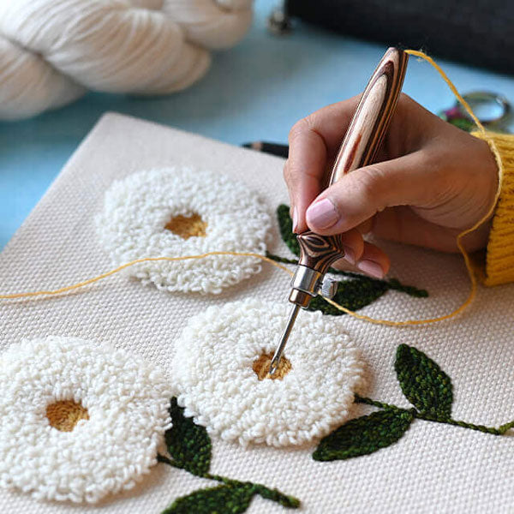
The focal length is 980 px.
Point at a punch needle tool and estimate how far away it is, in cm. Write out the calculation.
Pixel: (344, 164)
Opposite edges: (272, 372), (396, 48)
Apparent size = sqrt((396 - 272)**2 + (372 - 48)**2) = 347 px
Physical size ~ 15.5 cm
Distance from the camera = focal length * physical size / apparent size = 980 * 15.5 / 347 = 43.8 cm
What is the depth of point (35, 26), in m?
0.560
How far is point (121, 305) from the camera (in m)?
0.466
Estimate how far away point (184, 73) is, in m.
0.630
